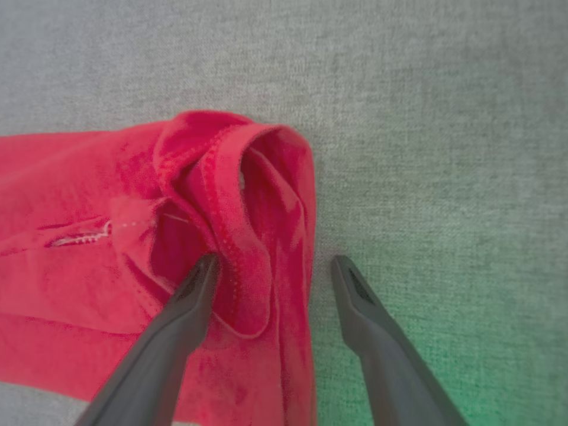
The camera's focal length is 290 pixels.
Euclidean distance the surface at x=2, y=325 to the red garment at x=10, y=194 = 65 millimeters
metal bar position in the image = Metal bar not found
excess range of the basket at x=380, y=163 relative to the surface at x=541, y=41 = Not visible
